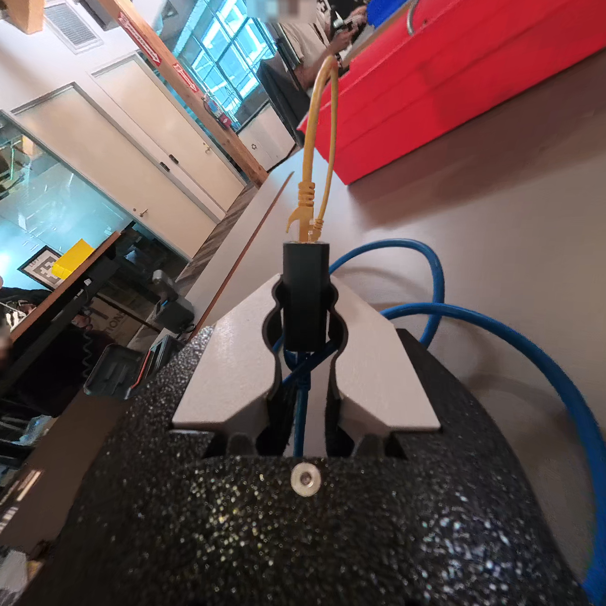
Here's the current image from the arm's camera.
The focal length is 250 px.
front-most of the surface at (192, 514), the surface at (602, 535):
The surface at (192, 514)
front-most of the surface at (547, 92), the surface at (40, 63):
The surface at (547, 92)
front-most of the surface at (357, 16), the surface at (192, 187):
The surface at (357, 16)
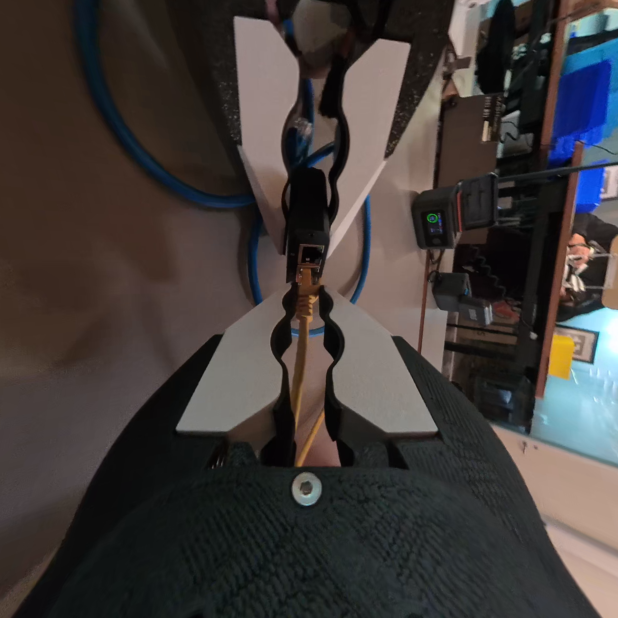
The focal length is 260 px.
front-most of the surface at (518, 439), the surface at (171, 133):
The surface at (171, 133)
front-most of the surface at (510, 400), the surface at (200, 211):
The surface at (200, 211)
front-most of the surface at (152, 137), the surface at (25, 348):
The surface at (25, 348)
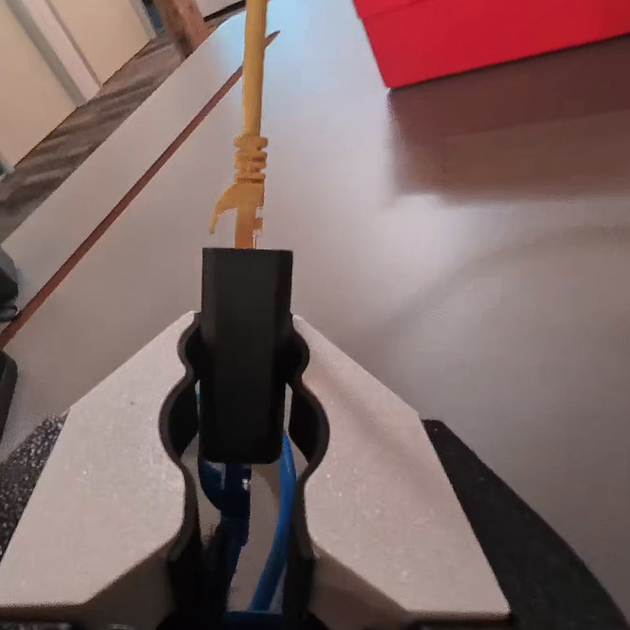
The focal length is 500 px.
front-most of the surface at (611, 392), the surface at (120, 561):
The surface at (120, 561)
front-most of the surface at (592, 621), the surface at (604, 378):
The surface at (592, 621)
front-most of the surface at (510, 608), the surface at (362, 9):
The surface at (510, 608)
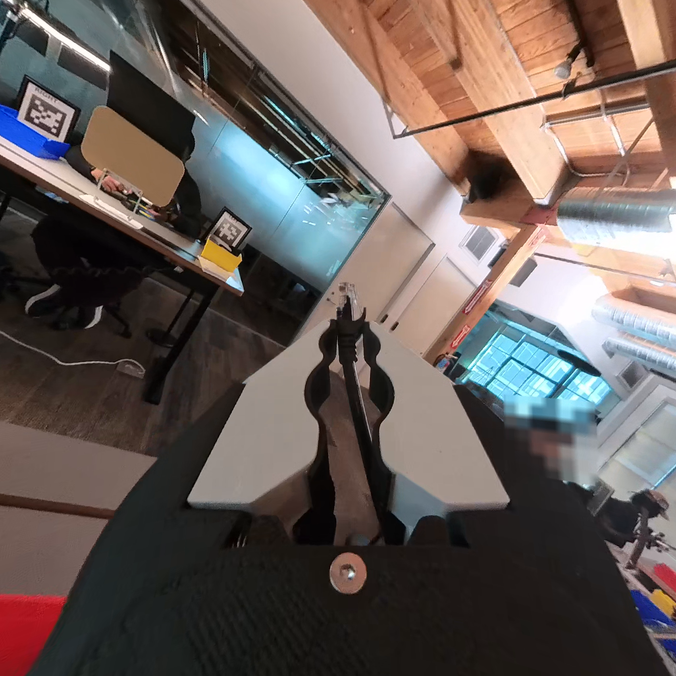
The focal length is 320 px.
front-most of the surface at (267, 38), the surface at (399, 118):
The surface at (267, 38)
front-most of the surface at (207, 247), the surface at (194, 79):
The surface at (207, 247)
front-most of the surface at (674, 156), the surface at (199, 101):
The surface at (674, 156)
